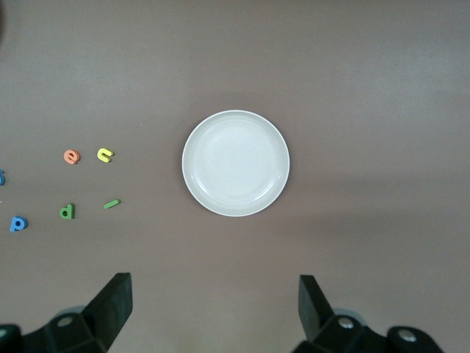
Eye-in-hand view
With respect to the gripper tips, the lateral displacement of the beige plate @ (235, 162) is 0.012 m right.
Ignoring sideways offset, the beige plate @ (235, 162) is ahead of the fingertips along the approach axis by 0.387 m.
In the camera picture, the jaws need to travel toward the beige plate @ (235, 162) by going up.
